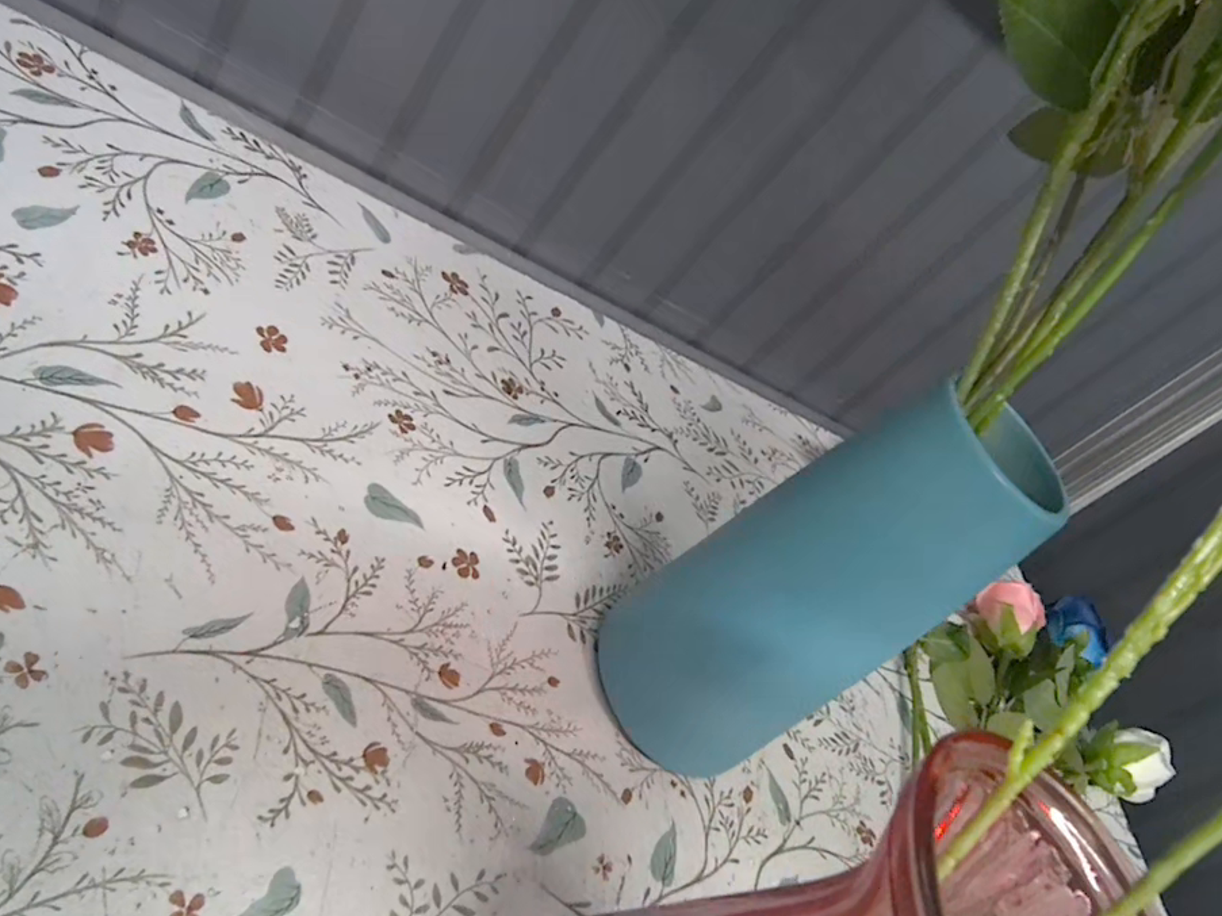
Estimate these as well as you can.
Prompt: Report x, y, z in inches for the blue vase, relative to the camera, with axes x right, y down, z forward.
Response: (2.9, 2.4, 15.8)

